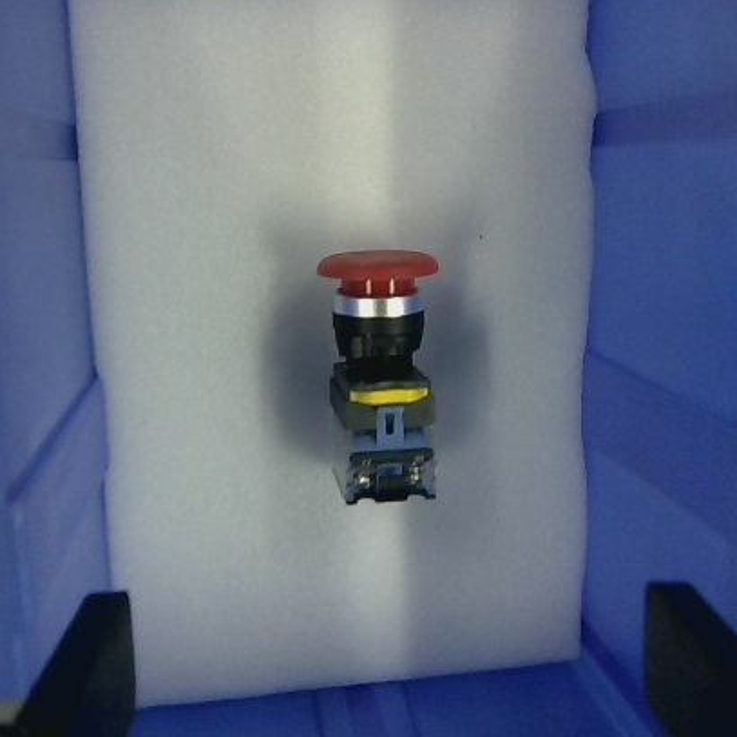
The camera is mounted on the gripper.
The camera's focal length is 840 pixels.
Is the gripper pointing at the red button at pixel (x=372, y=274) tightly enough, meaning within 2.9 centimeters? (yes/no)
Answer: No.
How far is the red button at pixel (x=372, y=274) beyond where the jaws currently end, along the gripper axis, in centimetres? A rough figure will do. Answer in a sentence.
Answer: Only counting the approach direction, the red button at pixel (x=372, y=274) is forward of the fingertip plane by 11 centimeters.
